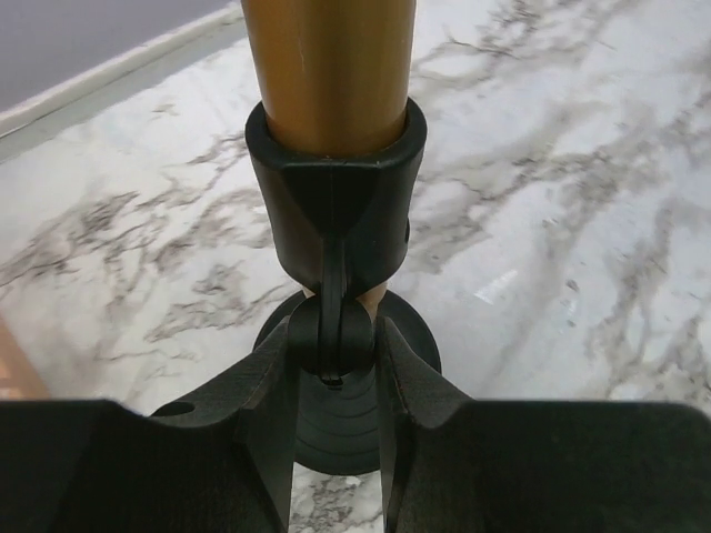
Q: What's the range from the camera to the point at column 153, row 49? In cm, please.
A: 32.2 cm
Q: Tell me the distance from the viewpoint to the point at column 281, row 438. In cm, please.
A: 9.7 cm
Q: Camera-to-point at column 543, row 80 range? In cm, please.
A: 32.4 cm
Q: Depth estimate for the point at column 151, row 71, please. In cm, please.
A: 32.4 cm
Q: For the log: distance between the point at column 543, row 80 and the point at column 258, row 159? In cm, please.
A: 30.4 cm
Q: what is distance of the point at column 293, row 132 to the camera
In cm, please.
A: 9.1 cm
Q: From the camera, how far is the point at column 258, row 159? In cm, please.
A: 9.5 cm
